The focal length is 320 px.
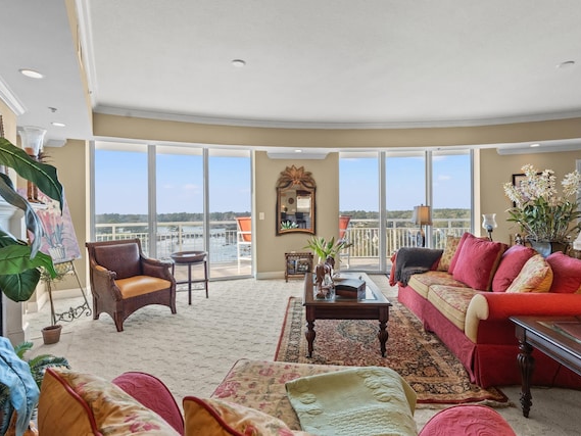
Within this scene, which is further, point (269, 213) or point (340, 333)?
point (269, 213)

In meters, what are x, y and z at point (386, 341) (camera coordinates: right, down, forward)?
(0.85, 1.09, 2.81)

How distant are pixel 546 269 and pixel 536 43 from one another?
2.02 metres

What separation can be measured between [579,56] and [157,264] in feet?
16.4

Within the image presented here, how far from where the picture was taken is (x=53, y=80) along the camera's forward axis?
2.58 m

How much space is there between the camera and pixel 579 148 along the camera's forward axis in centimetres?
522

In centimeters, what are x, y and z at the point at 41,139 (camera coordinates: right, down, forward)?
(-235, -74, 312)

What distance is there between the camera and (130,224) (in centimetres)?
527

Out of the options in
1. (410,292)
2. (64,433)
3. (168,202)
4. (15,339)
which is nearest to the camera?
(64,433)

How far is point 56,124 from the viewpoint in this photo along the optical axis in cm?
380

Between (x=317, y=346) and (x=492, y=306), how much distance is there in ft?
4.86

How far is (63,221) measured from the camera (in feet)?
11.8

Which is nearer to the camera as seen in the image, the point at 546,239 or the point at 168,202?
the point at 546,239

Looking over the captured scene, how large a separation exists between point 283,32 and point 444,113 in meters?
3.27

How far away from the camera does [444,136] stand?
5247 mm

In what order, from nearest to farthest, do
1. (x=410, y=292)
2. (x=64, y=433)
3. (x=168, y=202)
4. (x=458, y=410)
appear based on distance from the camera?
(x=64, y=433) → (x=458, y=410) → (x=410, y=292) → (x=168, y=202)

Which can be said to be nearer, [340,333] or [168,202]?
[340,333]

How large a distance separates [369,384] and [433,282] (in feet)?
7.78

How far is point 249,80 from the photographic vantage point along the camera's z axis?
11.8ft

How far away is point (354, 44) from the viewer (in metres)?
2.82

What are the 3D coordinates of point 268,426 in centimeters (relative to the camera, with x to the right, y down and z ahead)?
(-5, 43, 67)

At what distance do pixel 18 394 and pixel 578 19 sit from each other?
409 cm

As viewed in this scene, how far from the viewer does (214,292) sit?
4988 millimetres
